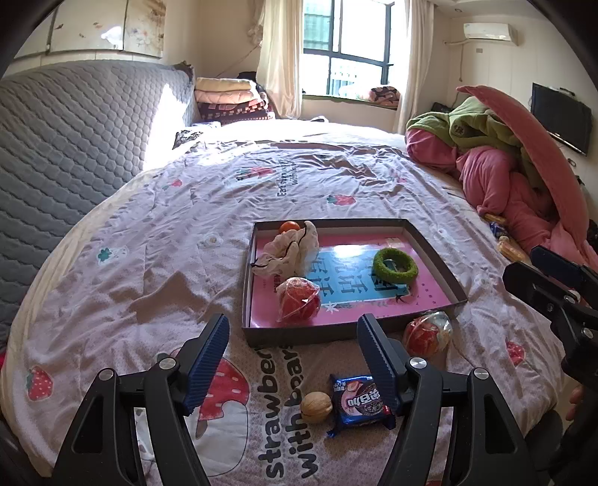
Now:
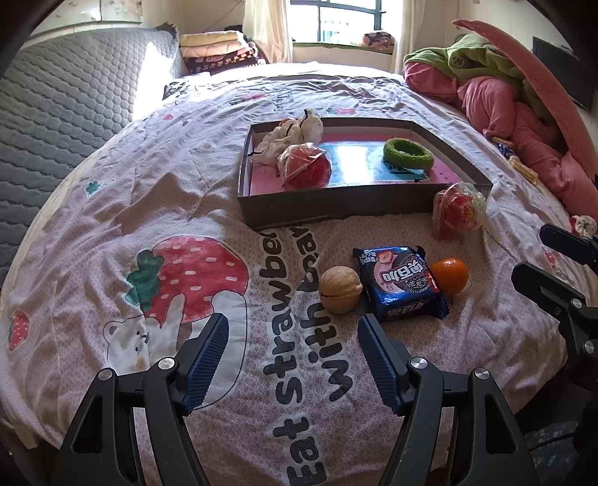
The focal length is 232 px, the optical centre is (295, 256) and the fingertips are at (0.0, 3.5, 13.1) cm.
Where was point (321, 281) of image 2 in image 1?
[302, 403]
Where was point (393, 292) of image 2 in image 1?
[353, 414]
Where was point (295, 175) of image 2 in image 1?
[289, 316]
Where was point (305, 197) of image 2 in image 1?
[296, 330]
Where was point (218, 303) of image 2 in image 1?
[226, 409]
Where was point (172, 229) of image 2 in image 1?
[185, 335]
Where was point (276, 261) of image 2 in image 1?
[270, 379]
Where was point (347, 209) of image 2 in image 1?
[330, 337]
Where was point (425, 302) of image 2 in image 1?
[377, 420]
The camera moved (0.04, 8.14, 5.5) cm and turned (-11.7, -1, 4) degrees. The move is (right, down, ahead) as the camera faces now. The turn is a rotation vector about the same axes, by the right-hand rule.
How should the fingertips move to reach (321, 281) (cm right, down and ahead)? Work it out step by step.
Same point in image 1: (302, 403)
Lens distortion: too large to triangulate
Depth by eye ≈ 15.6 cm
Right of the camera = (x - centre x) · depth / focal length = (321 - 295) · 15.6 / 232 = 1.7 cm
Down from the camera = (y - centre y) · depth / focal length = (281 - 256) · 15.6 / 232 = 1.7 cm
From the fingertips = (right, down, depth) - fingertips = (1.7, 1.7, 15.6) - (0.0, 3.5, 13.1) = (1.7, -1.8, 2.5) cm
Between the fingers? no
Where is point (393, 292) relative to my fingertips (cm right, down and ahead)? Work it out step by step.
Same point in image 1: (353, 414)
Lens distortion: too large to triangulate
Depth by eye ≈ 14.4 cm
Right of the camera ≈ 6.6 cm
Down from the camera ≈ 2.4 cm
From the fingertips = (right, down, depth) - fingertips = (6.6, 2.4, 14.4) - (0.0, 3.5, 13.1) = (6.6, -1.1, 1.3) cm
Between the fingers? no
